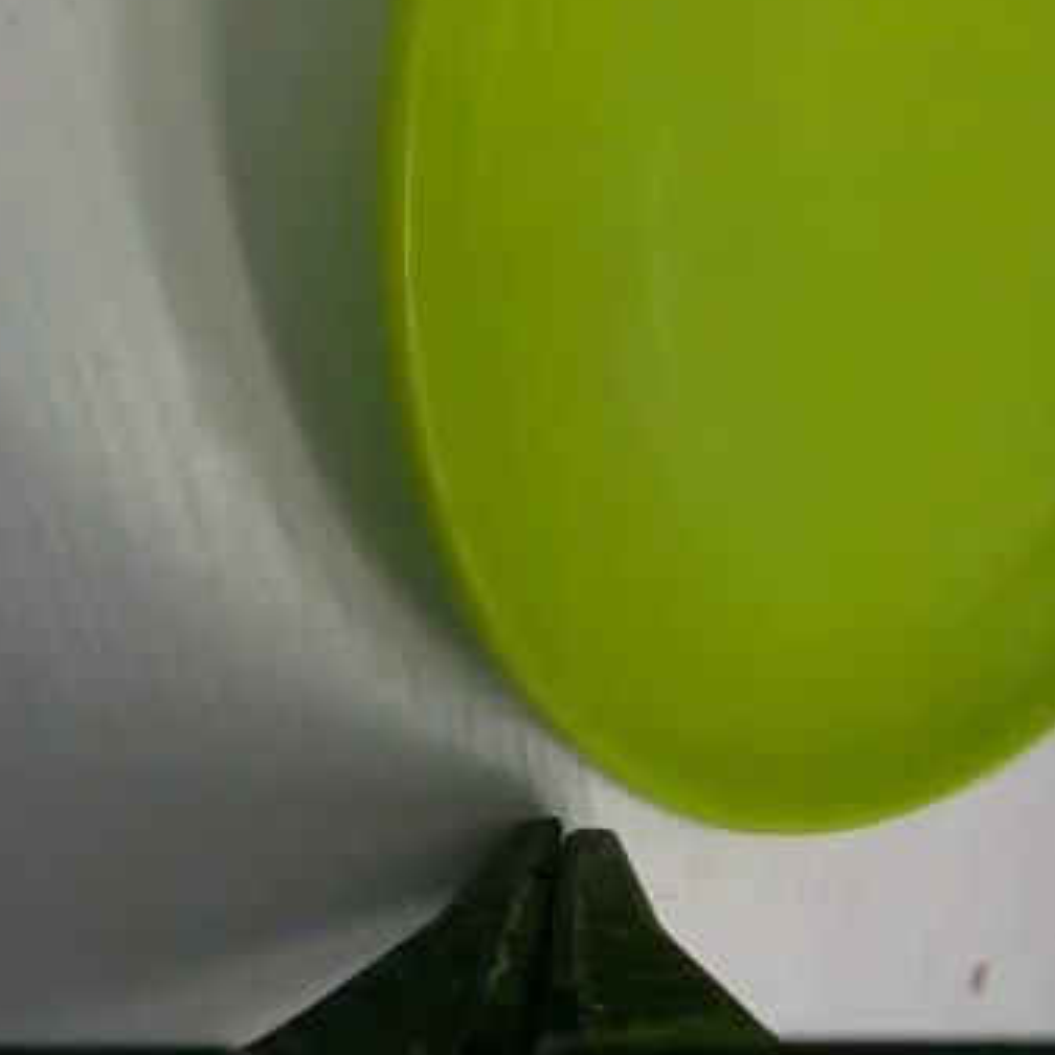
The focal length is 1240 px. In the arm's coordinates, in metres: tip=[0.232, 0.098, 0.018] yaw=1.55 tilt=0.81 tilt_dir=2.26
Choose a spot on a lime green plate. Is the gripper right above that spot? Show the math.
Lime green plate: at (868, 309)
Where the gripper would land: (548, 845)
Error right in the image ≈ 0.040 m
Error up in the image ≈ 0.061 m
Image right, in the arm's axes = (cos(yaw), sin(yaw)) = (cos(1.55), sin(1.55)) = (0.021, 1.000)
Image up, in the arm's axes = (-sin(yaw), cos(yaw)) = (-1.000, 0.021)
Move = error right × image right + error up × image up = 0.040 × (0.021, 1.000) + 0.061 × (-1.000, 0.021) = (-0.060, 0.041) m
Goal = tip + move = (0.232, 0.098) + (-0.060, 0.041) = (0.172, 0.139) m
Distance to move = √((-0.060)² + 0.041²) = 0.073 m
Lined up (within 0.02 m)? 0.073 ≥ 0.02, so no
